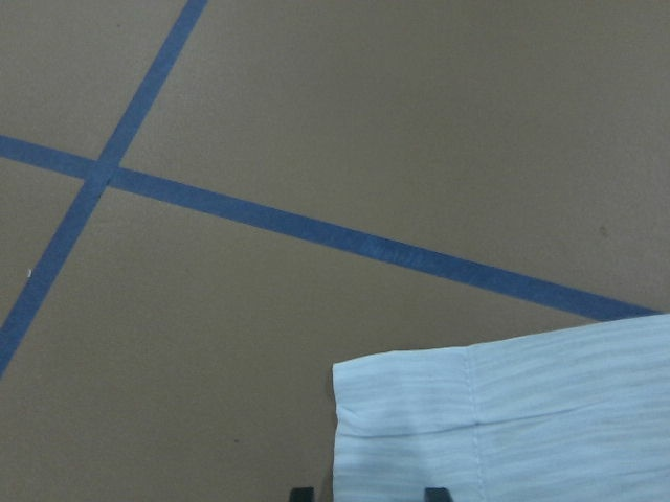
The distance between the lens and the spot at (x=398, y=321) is 18 cm.
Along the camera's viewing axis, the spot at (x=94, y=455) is 17 cm out.
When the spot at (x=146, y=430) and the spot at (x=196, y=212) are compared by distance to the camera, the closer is the spot at (x=146, y=430).
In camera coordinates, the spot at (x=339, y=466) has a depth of 16 cm.
